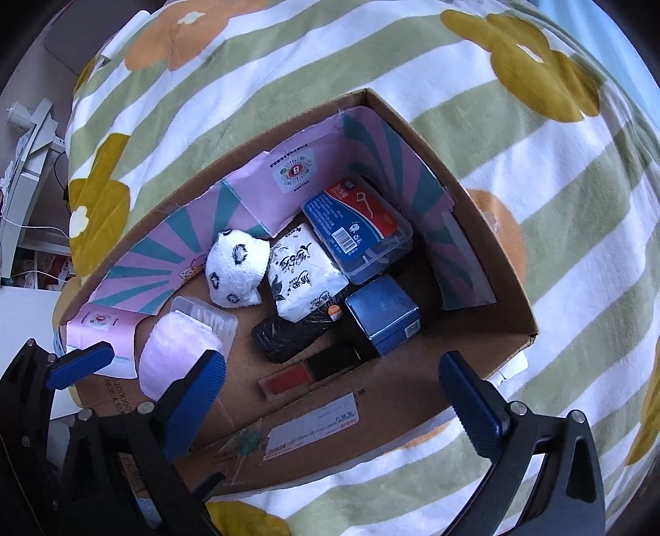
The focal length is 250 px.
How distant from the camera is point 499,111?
0.162 meters

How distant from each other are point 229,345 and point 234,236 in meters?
0.090

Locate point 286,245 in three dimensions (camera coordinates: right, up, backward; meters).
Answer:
(-0.030, 0.020, -0.174)

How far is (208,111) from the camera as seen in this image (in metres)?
0.227

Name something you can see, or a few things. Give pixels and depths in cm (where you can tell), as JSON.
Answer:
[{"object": "clear floss-pick case", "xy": [357, 229]}, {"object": "small blue carton", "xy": [383, 315], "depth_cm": 15.1}, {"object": "open cardboard box", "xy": [491, 264], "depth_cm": 10.4}, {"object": "red lip-gloss tube", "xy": [307, 377], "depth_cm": 17.8}, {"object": "folded pale pink towel", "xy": [173, 354], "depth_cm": 13.9}, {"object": "green-and-white striped blanket", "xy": [536, 173], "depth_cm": 15.7}]

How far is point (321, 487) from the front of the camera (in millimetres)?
176

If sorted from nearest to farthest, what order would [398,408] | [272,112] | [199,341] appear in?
[398,408] < [199,341] < [272,112]

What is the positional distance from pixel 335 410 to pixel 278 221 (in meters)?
0.134

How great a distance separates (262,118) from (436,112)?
165 mm

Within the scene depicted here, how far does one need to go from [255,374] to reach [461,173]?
0.766 ft

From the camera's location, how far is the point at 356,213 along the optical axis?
16.1 cm

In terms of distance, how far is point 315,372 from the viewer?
0.178m

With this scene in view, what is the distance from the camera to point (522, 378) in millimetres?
153

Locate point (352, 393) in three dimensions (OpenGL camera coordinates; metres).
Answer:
(0.014, -0.073, -0.144)

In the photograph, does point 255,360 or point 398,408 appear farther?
point 255,360

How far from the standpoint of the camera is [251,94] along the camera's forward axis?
216 millimetres

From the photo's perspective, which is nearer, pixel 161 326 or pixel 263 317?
pixel 161 326

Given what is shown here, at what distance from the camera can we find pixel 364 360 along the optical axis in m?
0.176
